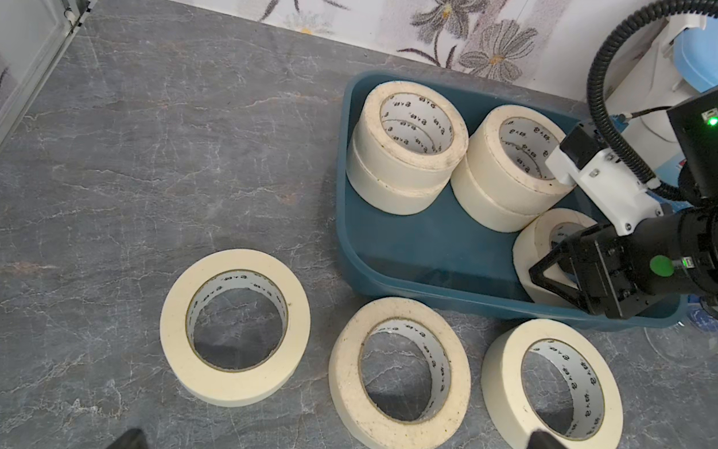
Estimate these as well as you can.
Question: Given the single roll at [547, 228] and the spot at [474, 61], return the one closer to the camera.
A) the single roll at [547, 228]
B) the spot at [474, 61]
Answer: A) the single roll at [547, 228]

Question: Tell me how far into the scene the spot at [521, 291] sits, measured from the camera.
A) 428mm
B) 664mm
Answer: A) 428mm

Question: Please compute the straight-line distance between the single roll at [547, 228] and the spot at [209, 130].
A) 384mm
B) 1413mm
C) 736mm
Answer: A) 384mm

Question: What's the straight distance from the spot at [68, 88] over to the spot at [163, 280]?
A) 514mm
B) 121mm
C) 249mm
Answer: C) 249mm

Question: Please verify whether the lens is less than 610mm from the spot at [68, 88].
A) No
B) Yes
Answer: B) Yes

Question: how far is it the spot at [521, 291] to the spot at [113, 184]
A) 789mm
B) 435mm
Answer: B) 435mm

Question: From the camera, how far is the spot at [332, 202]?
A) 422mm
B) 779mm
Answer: A) 422mm

